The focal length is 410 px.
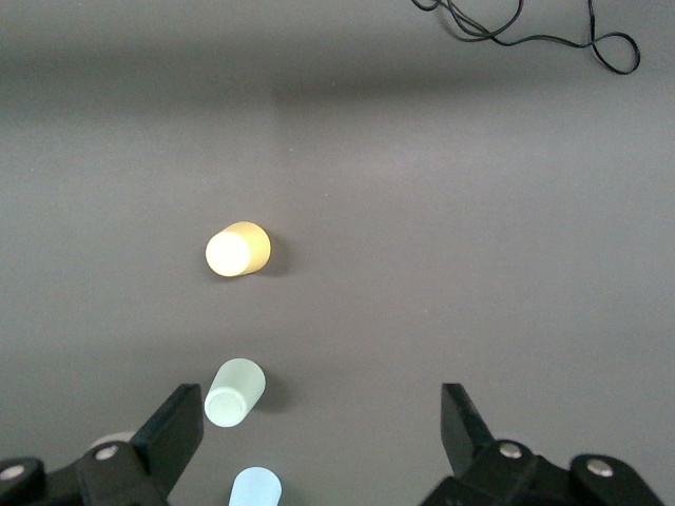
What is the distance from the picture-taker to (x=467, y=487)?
8.5 centimetres

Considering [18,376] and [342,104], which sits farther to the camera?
[18,376]

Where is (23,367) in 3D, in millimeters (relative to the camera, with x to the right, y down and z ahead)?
(-482, 172, 615)

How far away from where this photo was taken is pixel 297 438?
0.633 metres

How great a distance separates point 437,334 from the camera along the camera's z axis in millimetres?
616

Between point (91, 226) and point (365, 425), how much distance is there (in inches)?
20.01

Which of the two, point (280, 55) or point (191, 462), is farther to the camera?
point (191, 462)

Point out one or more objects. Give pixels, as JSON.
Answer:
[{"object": "cable", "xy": [542, 38]}]

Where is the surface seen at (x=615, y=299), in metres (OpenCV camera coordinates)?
(0.417, 0.069, 0.613)

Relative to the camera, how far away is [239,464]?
63.6 centimetres

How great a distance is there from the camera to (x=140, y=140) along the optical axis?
57.9 centimetres

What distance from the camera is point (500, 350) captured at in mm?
620

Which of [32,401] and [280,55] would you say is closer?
[280,55]

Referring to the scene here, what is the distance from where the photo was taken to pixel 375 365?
62.1 centimetres

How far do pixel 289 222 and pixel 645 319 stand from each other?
56.1cm

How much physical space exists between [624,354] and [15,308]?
92.8cm

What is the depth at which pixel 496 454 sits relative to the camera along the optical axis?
0.339 ft

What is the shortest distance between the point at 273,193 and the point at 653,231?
0.565 metres
